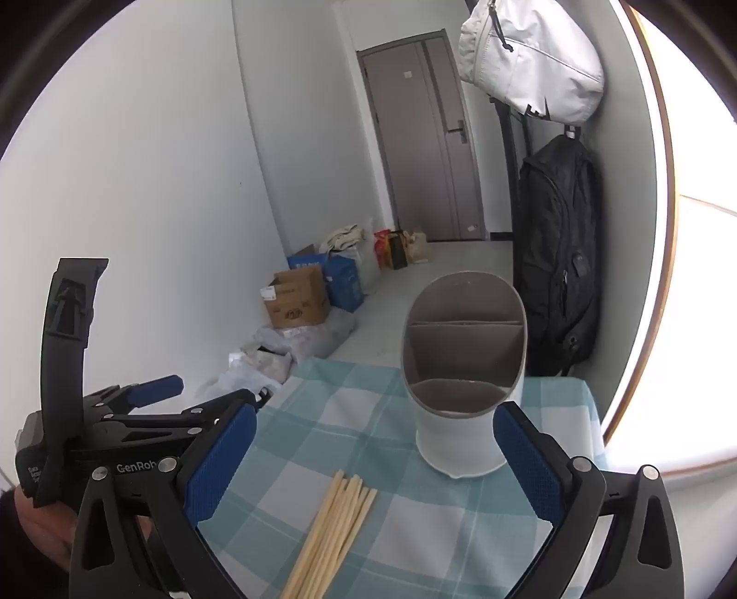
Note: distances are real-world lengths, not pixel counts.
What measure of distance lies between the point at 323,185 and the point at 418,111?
119.1 cm

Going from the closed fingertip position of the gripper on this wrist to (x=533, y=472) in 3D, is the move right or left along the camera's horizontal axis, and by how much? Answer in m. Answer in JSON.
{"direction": "right", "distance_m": 0.049}

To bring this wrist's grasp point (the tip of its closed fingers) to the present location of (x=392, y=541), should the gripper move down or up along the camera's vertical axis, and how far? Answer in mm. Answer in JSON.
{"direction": "down", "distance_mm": 168}

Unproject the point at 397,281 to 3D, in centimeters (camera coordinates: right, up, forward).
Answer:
(13.7, 25.5, 186.7)

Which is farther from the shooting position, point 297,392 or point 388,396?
point 297,392

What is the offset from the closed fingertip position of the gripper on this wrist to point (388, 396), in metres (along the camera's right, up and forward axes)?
(0.016, -0.069, 0.258)

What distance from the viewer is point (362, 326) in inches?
56.52

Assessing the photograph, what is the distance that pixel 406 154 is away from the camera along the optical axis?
7.337 feet

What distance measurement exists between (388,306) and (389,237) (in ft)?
2.148

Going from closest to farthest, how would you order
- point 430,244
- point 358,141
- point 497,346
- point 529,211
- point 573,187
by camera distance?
point 497,346 → point 573,187 → point 529,211 → point 358,141 → point 430,244

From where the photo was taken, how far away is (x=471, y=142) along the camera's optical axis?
1943mm

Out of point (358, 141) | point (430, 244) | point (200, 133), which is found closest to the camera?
point (200, 133)

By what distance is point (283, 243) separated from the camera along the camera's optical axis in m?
1.457

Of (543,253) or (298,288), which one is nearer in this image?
(543,253)

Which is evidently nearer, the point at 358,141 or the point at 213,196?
the point at 213,196

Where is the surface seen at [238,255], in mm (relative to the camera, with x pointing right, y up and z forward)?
(-631, 299, 1170)

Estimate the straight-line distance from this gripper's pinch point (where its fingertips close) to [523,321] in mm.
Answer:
153

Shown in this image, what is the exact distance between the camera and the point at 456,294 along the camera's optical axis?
27.0 centimetres

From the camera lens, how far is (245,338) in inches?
48.20

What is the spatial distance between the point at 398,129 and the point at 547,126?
1.846 metres

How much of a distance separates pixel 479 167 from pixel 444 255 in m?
0.859

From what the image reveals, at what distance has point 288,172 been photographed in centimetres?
142.2

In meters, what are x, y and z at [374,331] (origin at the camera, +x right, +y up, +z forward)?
(-0.009, -0.052, 1.384)

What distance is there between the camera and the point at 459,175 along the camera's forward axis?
7.079 feet

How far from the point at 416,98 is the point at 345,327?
2094 millimetres

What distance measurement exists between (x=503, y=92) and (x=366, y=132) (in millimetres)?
2342

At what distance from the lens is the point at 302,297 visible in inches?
47.98
